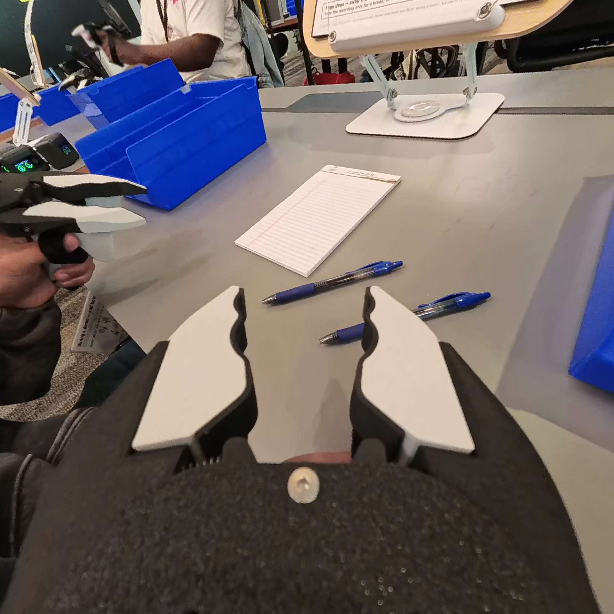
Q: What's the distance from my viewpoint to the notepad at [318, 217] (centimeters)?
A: I'd estimate 33.3 centimeters.
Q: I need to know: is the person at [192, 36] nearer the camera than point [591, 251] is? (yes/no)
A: No.
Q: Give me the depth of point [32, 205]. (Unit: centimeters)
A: About 24.8 centimeters.
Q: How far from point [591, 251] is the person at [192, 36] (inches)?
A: I'd say 58.0 inches.
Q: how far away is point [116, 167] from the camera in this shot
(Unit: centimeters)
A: Approximately 51.0 centimeters.
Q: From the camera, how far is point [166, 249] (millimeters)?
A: That's 370 millimeters.
